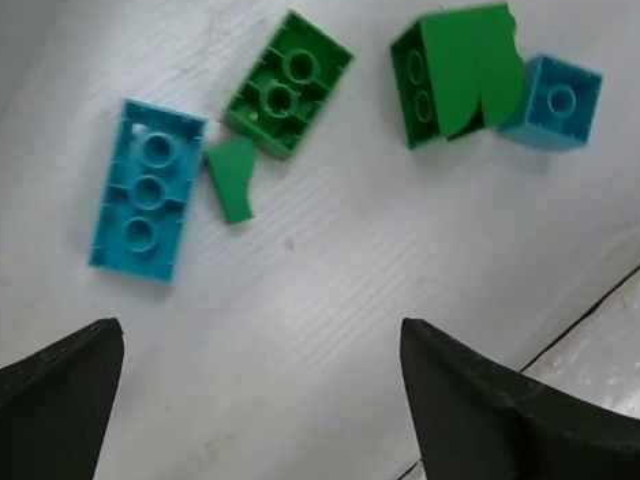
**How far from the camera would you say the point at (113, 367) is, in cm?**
14.1

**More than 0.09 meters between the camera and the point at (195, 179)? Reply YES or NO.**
YES

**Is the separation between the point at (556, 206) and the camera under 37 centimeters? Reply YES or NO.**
YES

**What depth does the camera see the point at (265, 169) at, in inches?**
9.0

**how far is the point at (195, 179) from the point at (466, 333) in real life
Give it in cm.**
14.0

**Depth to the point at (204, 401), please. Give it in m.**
0.221

